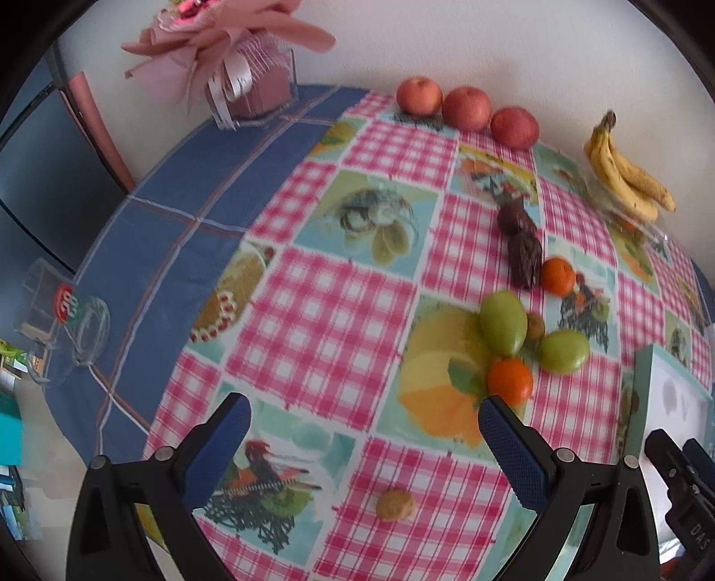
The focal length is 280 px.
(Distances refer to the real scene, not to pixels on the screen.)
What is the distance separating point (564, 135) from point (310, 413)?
0.563 m

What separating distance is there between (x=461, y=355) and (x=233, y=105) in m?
0.462

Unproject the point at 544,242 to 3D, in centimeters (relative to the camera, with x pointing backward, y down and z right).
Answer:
(-24.4, -7.9, 20.0)

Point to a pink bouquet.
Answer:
[233,67]

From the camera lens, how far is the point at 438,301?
0.220 m

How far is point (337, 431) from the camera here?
0.182 metres

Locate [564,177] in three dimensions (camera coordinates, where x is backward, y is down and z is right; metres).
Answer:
(-0.303, -0.215, 0.317)

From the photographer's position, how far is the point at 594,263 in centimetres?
23.6

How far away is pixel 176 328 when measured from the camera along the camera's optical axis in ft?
0.688

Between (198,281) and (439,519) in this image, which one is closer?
(439,519)

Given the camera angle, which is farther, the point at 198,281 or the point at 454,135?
the point at 454,135

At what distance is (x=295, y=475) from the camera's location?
168 millimetres

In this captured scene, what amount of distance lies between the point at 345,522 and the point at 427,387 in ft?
0.389

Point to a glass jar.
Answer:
(85, 322)

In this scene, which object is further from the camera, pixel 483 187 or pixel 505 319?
pixel 483 187

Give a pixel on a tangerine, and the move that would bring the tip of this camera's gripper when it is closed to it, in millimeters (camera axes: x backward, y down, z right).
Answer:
[511,381], offset (-35, 11, 103)

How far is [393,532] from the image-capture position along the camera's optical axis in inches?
5.92

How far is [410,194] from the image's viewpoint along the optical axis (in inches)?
10.45

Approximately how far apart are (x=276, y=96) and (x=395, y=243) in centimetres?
33.9

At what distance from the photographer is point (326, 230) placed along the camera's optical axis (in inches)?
9.73
